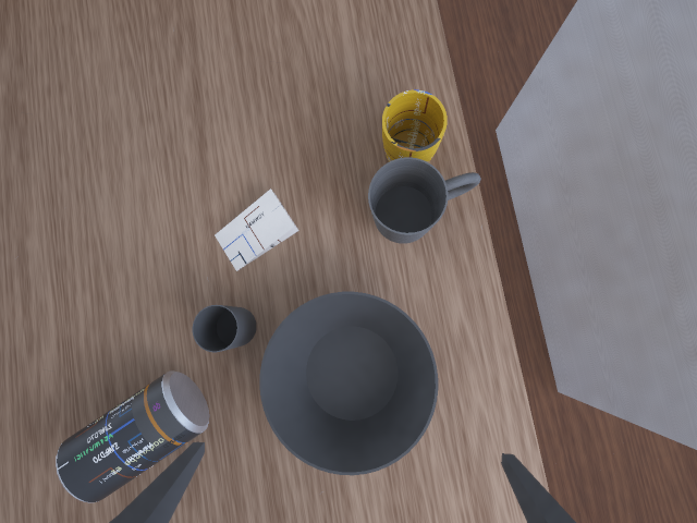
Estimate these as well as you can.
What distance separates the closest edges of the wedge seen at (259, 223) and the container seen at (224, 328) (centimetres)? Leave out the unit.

3.8

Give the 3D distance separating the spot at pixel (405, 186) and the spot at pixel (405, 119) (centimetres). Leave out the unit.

6.7

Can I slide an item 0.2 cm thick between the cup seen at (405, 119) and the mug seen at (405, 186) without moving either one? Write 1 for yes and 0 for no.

1

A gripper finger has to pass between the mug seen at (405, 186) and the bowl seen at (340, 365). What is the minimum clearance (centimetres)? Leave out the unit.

5.8

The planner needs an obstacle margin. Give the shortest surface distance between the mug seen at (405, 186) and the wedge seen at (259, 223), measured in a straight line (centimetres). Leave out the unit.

7.9

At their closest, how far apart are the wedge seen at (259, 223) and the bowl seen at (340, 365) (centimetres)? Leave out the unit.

8.7

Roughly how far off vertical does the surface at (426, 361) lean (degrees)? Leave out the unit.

26

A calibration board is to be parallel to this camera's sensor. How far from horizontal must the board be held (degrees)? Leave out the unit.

8

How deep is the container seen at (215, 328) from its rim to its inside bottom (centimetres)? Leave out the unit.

5.5

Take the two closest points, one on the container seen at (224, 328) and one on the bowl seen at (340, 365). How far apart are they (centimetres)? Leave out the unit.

2.9

